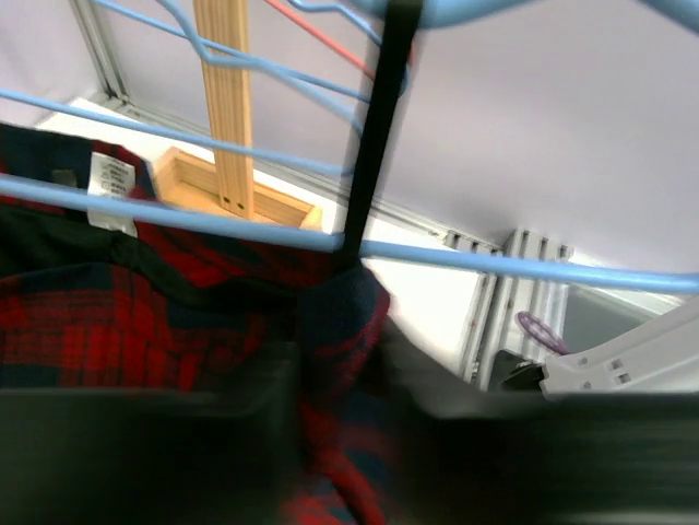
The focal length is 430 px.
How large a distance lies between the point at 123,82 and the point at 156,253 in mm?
665

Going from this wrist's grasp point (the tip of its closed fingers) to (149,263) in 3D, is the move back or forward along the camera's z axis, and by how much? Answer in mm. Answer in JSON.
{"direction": "forward", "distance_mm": 88}

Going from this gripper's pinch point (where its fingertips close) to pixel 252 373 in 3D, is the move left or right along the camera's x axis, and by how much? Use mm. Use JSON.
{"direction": "left", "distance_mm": 19}

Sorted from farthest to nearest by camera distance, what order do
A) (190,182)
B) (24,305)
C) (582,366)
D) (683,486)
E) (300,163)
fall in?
(300,163) → (190,182) → (582,366) → (24,305) → (683,486)

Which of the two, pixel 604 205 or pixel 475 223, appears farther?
pixel 475 223

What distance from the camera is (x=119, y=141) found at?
655mm

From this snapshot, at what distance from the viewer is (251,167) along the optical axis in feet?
1.751

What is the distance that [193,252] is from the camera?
8.65 inches

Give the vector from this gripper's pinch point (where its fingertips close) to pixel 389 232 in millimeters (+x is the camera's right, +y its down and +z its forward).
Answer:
(58, -69, 476)

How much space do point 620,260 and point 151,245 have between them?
2.099 feet

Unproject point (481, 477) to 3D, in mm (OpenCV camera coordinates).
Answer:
(13, 20, 41)

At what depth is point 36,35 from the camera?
598 mm

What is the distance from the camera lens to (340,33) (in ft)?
1.739

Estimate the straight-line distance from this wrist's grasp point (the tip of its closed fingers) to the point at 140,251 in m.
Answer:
0.149

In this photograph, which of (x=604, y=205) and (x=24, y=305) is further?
(x=604, y=205)

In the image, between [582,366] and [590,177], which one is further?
[590,177]

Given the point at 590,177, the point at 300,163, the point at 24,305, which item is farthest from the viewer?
the point at 300,163

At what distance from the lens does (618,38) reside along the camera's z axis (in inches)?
16.52

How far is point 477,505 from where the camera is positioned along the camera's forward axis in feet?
0.139

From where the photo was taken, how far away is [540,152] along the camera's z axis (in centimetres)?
54.4

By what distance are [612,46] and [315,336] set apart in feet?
1.586

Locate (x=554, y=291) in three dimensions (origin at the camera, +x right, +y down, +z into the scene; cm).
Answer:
(28.7, 3.5, 59.9)

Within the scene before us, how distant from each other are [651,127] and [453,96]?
0.223 meters

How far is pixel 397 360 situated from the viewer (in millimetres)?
98

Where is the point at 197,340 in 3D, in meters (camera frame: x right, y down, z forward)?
(-0.083, 0.040, 0.230)

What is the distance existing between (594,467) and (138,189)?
24.6 centimetres

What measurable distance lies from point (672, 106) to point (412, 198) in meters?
0.340
